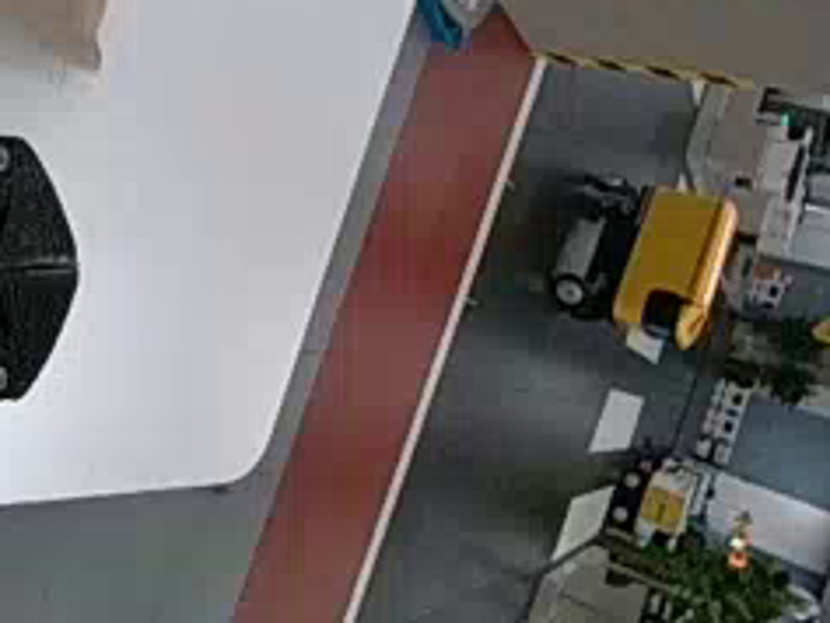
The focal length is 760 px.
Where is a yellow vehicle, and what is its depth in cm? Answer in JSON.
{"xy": [649, 236], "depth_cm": 381.9}
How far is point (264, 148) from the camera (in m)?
0.555
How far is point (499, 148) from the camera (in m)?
3.065
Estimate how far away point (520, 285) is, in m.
3.744
